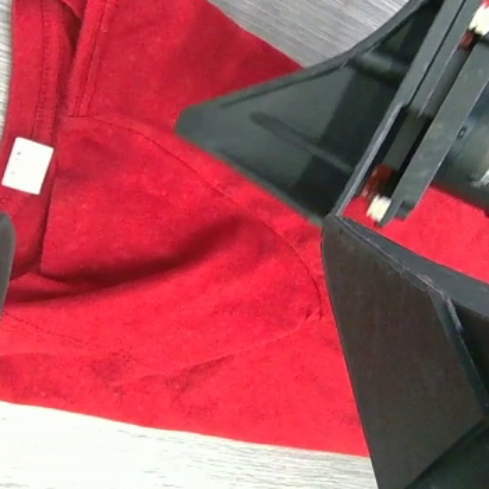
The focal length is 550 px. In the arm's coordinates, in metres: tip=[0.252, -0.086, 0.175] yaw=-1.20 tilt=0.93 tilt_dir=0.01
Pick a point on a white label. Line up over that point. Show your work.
White label: pixel (29, 156)
Where the gripper would land: (43, 190)
Offset right in the image: about -0.006 m
Offset up in the image: about 0.018 m
Image right, in the arm's axes = (cos(yaw), sin(yaw)) = (cos(-1.20), sin(-1.20)) = (0.362, -0.932)
Image up, in the arm's axes = (-sin(yaw), cos(yaw)) = (0.932, 0.362)
Move = offset right * image right + offset up * image up = -0.006 * (0.362, -0.932) + 0.018 * (0.932, 0.362) = (0.015, 0.012) m
Target = tip + move = (0.252, -0.086) + (0.015, 0.012) = (0.267, -0.074) m
Length of the move = sqrt(0.015^2 + 0.012^2) = 0.019 m
Lined up before moving (within 0.02 m)? 0.019 < 0.02, so yes
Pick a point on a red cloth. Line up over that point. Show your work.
Red cloth: pixel (166, 307)
Where the gripper would land: (43, 190)
Offset right in the image: about 0.061 m
Offset up in the image: about -0.063 m
Image right, in the arm's axes = (cos(yaw), sin(yaw)) = (cos(-1.20), sin(-1.20)) = (0.362, -0.932)
Image up, in the arm's axes = (-sin(yaw), cos(yaw)) = (0.932, 0.362)
Move = offset right * image right + offset up * image up = 0.061 * (0.362, -0.932) + (-0.063) * (0.932, 0.362) = (-0.037, -0.080) m
Target = tip + move = (0.252, -0.086) + (-0.037, -0.080) = (0.215, -0.166) m
Length of the move = sqrt((-0.037)^2 + (-0.080)^2) = 0.088 m
Lined up before moving (within 0.02 m)? 0.088 >= 0.02, so no
